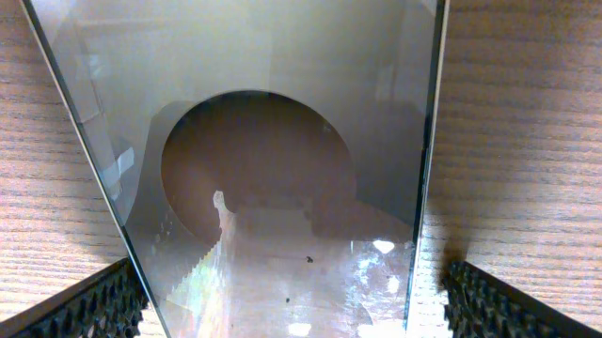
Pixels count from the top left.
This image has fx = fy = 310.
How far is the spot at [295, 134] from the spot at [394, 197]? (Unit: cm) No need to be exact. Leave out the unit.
3

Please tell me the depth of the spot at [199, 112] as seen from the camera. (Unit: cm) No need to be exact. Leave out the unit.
7

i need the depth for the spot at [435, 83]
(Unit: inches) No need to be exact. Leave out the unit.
3

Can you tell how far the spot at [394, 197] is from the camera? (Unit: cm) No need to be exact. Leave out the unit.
8

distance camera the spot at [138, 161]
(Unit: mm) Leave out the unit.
77

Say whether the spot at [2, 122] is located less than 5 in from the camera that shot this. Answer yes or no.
Yes.

